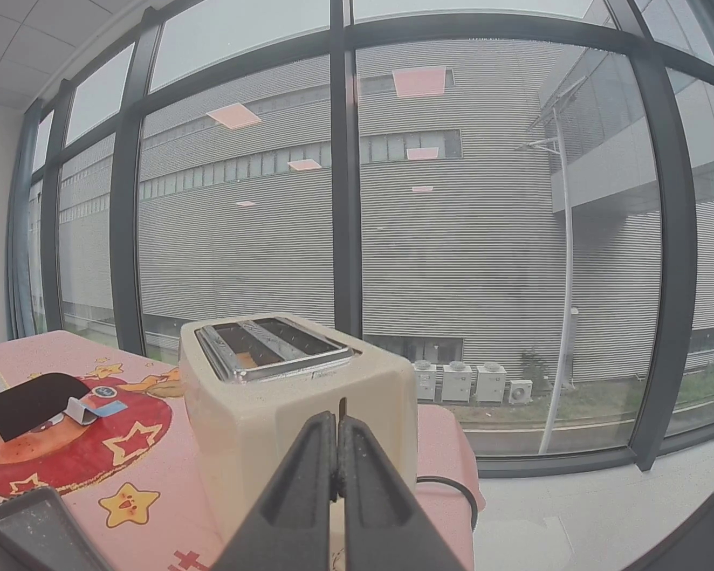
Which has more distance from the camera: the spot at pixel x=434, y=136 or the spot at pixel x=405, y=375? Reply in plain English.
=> Comparing the spot at pixel x=405, y=375 with the spot at pixel x=434, y=136, the object at greater depth is the spot at pixel x=434, y=136.
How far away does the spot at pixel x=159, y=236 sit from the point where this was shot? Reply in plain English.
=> Along the camera's viewing axis, the spot at pixel x=159, y=236 is 1.436 metres out.
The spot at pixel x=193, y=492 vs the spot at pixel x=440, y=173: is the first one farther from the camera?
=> No.
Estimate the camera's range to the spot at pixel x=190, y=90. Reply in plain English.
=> Along the camera's viewing axis, the spot at pixel x=190, y=90 is 1.242 metres out.
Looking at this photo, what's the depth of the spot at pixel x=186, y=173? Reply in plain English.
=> The distance from the camera to the spot at pixel x=186, y=173 is 1.340 metres.
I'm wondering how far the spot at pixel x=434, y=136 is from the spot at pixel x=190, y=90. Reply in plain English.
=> Going straight from the spot at pixel x=190, y=90 to the spot at pixel x=434, y=136 covers 1.401 metres.
